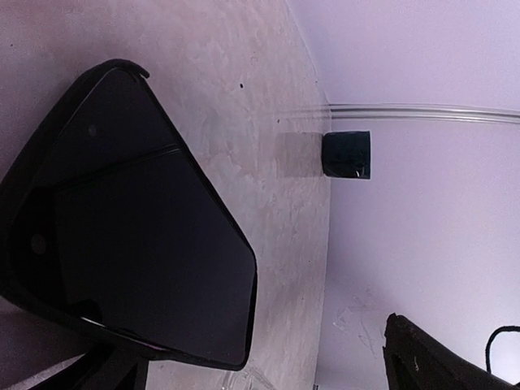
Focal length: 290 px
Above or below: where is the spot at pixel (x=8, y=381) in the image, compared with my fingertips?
Below.
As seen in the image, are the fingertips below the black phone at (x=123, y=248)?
Yes.
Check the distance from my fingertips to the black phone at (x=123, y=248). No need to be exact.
6 cm.
